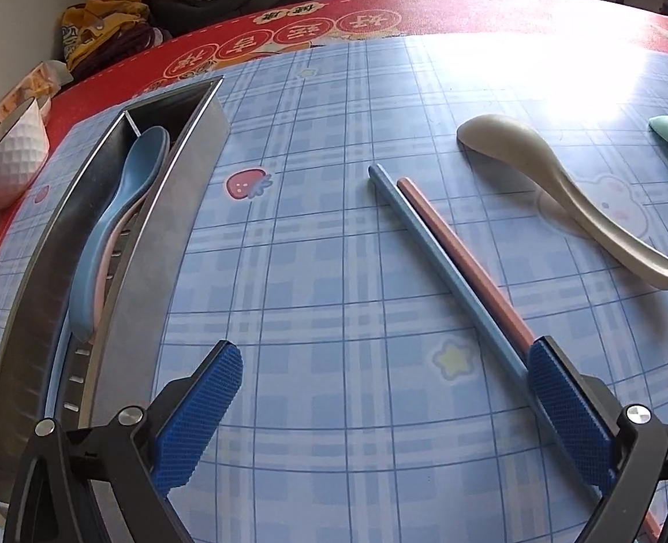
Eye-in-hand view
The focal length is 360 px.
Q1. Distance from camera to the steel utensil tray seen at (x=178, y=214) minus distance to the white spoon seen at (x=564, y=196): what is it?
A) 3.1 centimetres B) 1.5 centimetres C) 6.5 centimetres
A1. A) 3.1 centimetres

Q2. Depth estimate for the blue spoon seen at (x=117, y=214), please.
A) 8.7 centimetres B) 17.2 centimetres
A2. B) 17.2 centimetres

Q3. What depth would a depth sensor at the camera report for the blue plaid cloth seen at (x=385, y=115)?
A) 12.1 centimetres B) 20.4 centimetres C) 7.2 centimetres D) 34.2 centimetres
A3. B) 20.4 centimetres

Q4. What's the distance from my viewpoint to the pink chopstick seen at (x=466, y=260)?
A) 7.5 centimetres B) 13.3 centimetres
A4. B) 13.3 centimetres

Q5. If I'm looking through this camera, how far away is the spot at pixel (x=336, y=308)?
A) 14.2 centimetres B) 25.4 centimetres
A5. A) 14.2 centimetres

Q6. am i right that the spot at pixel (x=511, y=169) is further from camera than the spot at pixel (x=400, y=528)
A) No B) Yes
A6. B) Yes

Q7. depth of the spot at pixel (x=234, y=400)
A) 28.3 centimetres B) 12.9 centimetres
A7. B) 12.9 centimetres

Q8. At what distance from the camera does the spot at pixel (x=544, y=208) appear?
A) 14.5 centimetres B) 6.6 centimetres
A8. A) 14.5 centimetres

